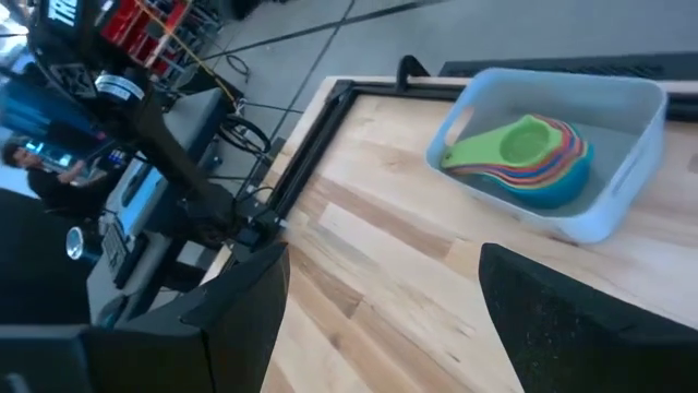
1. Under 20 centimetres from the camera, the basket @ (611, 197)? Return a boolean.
False
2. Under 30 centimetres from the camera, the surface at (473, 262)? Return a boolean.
False
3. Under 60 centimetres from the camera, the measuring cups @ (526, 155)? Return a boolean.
True
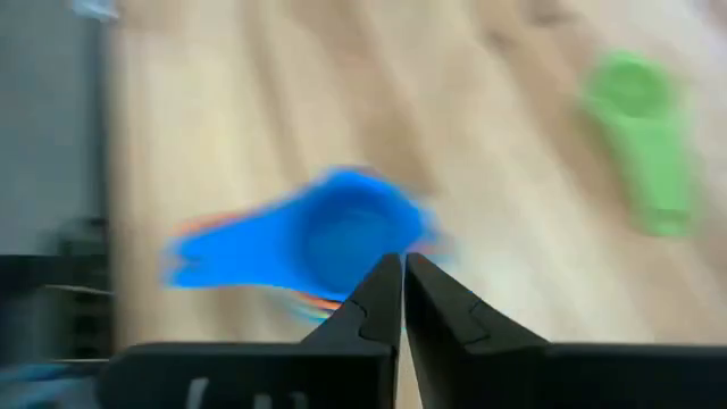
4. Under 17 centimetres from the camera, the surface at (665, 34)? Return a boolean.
False
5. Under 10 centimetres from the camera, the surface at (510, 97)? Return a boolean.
False
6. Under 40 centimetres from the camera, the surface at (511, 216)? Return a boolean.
True
